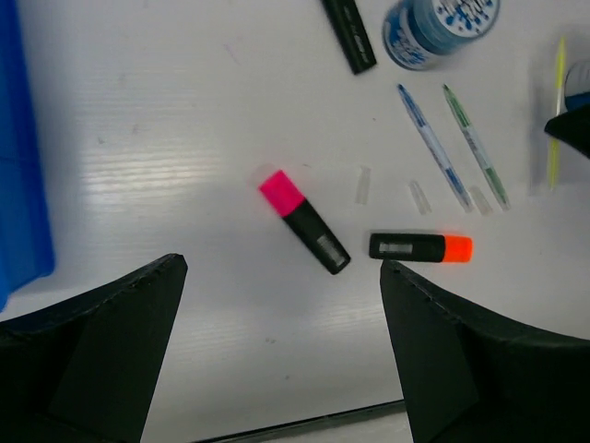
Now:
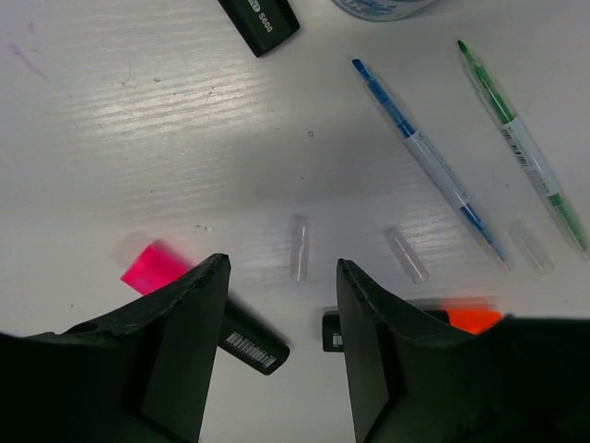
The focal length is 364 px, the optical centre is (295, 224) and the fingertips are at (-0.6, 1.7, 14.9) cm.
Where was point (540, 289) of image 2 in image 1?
[486, 226]
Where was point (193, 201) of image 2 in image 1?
[304, 149]
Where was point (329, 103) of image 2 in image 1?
[384, 105]
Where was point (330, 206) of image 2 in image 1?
[381, 162]
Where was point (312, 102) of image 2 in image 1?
[377, 103]
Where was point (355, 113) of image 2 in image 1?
[396, 111]
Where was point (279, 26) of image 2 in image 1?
[370, 60]
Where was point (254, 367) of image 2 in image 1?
[326, 266]
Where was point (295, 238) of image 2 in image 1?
[361, 180]
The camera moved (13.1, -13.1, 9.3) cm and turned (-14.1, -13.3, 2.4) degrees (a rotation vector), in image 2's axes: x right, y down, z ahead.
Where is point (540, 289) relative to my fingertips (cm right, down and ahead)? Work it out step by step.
Same point in image 1: (486, 226)
Lens distortion: small
Without the rotation = (486, 226) rotated by (14.1, 13.3, -2.4) degrees = (619, 114)
Disparity in y = 114 − 289 = -175 px
Pixels from centre = 114 − 224 = -110 px
Depth = (focal length × move down − pixels from centre × move ahead) / disparity = (364 × (-13.1) − (-110) × 9.3) / (-175) = (-4768.4 − (-1023)) / (-175) = -3745.4 / (-175) = 21.4 cm
Right of the camera ≈ 14.7 cm
Down from the camera ≈ 3.8 cm
Offset = (right, down, depth) − fingertips = (14.7, 3.8, 21.4) − (-0.6, 1.7, 14.9) = (15.3, 2.1, 6.5) cm
Between the fingers? no
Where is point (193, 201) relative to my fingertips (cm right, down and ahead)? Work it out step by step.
Same point in image 1: (304, 149)
Lens distortion: small
Without the rotation = (304, 149) rotated by (14.1, 13.3, -2.4) degrees = (390, 41)
Disparity in x = 390 − 193 = 197 px
Pixels from centre = 390 − 295 = 95 px
Depth = (focal length × move right − pixels from centre × move ahead) / disparity = (364 × 13.1 − 95 × 9.3) / 197 = (4768.4 − 883.5) / 197 = 3884.9 / 197 = 19.7 cm
Right of the camera = (x − centre x) × depth / focal length = (193 − 295) × 19.7 / 364 = -5.5 cm
Down from the camera = (y − centre y) × depth / focal length = (201 − 224) × 19.7 / 364 = -1.2 cm
Offset = (right, down, depth) − fingertips = (-5.5, -1.2, 19.7) − (-0.6, 1.7, 14.9) = (-4.9, -2.9, 4.8) cm
Between the fingers? no
